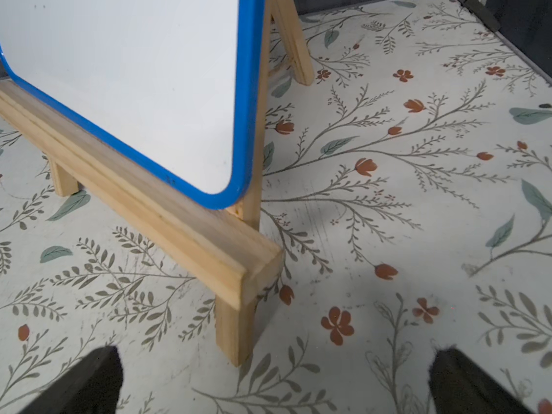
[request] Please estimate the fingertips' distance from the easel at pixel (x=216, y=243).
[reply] approximately 3.9 cm
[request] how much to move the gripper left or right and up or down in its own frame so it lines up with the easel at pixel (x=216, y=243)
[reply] left by 2.1 cm; up by 2.1 cm
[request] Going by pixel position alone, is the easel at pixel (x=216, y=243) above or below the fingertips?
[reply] above
